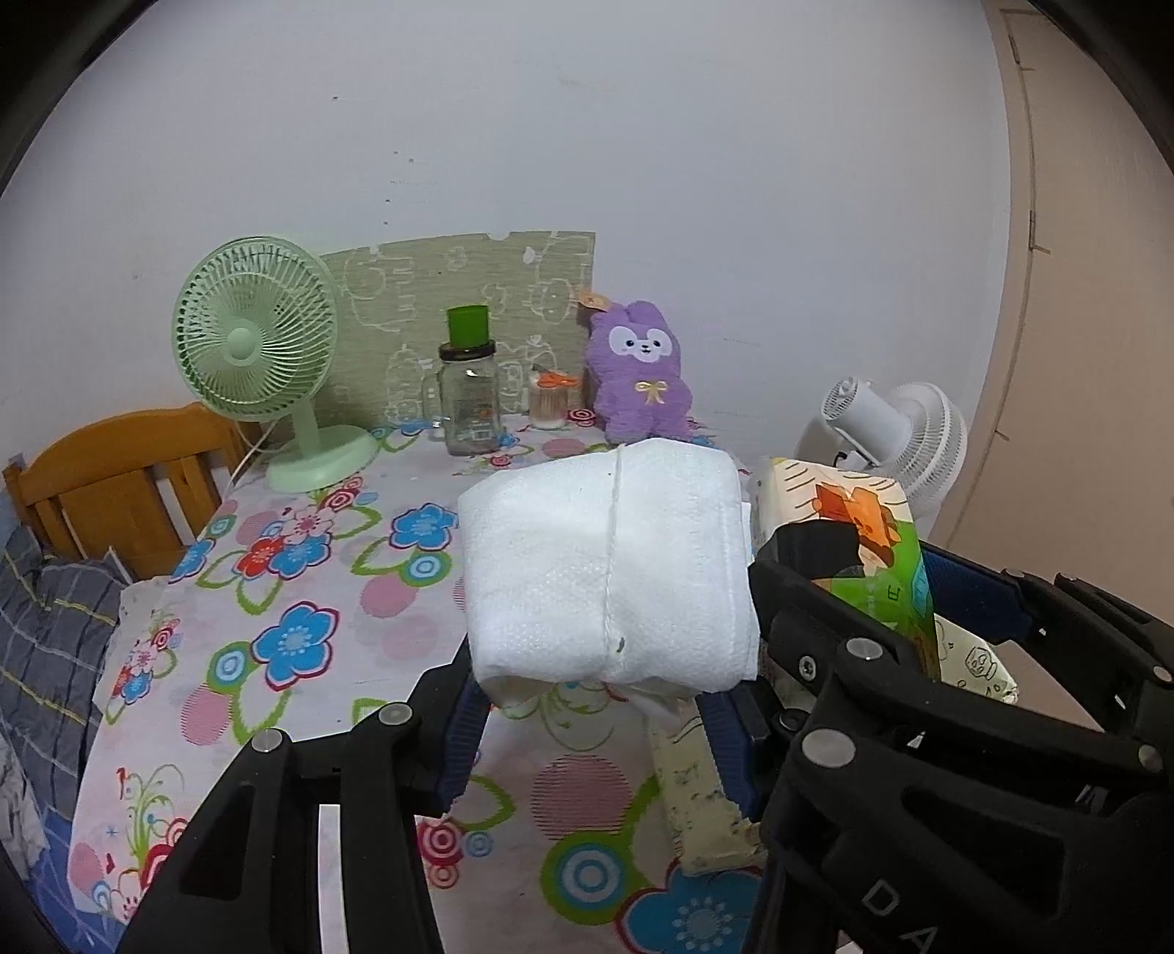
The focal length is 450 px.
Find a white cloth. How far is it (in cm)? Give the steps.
Position in the image: (605, 568)
Edges: (466, 588), (746, 558)
Size in pixels = √((746 − 466)² + (588 − 558)²) = 282 px
Actual size ≈ 6.4 cm
Distance from the camera = focal length × actual size / size in pixels = 450 × 6.4 / 282 = 10.2 cm
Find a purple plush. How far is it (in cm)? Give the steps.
Position in the image: (633, 352)
Edges: (595, 380), (679, 367)
Size in pixels = √((679 − 595)² + (380 − 367)²) = 85 px
Actual size ≈ 11.9 cm
Distance from the camera = focal length × actual size / size in pixels = 450 × 11.9 / 85 = 63.0 cm
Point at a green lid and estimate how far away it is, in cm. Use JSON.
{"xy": [467, 319], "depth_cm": 48.9}
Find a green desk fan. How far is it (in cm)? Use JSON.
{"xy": [254, 332], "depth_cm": 33.8}
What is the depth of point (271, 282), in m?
0.324
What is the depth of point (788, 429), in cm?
83.0
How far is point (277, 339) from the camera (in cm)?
35.6
